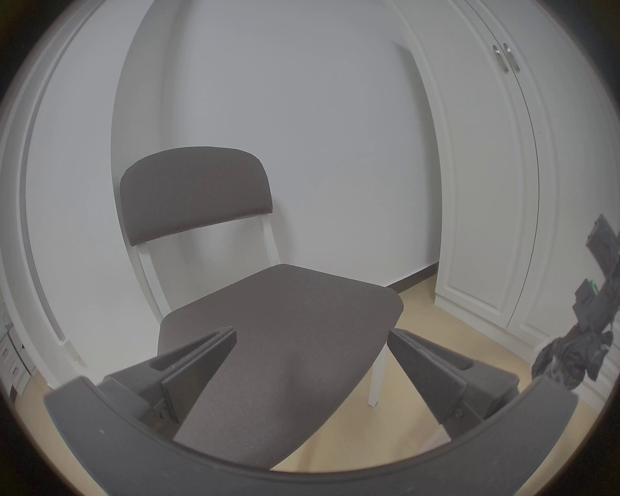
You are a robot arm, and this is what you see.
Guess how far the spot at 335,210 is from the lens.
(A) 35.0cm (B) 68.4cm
(B)
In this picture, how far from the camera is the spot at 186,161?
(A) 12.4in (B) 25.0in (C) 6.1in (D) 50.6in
(A)
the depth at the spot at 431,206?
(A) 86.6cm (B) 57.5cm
(A)
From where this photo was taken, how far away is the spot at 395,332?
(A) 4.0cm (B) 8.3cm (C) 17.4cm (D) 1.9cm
(B)
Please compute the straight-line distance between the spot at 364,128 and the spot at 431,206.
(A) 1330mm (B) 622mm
(B)
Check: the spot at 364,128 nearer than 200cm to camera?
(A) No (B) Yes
(B)
